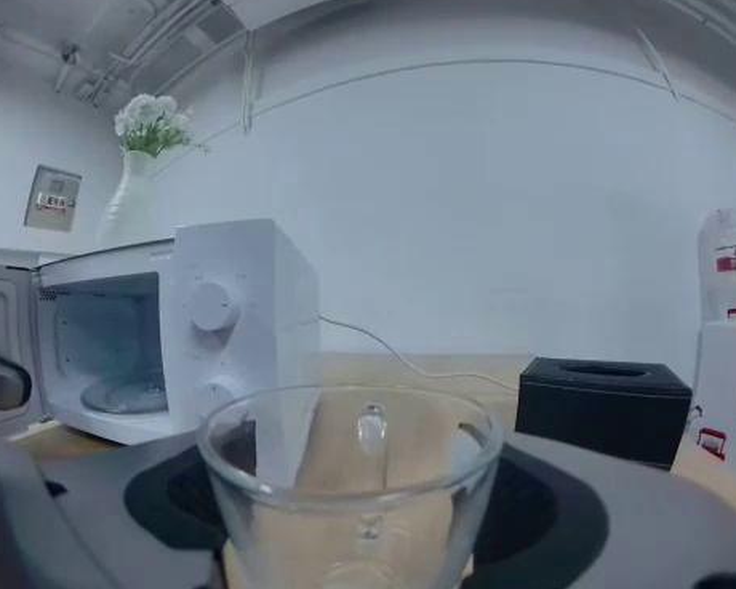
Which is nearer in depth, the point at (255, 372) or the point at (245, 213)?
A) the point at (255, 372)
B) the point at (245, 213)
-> A)
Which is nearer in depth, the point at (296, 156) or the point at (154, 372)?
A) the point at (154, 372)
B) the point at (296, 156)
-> A)
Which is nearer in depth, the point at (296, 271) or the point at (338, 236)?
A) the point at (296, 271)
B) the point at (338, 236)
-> A)
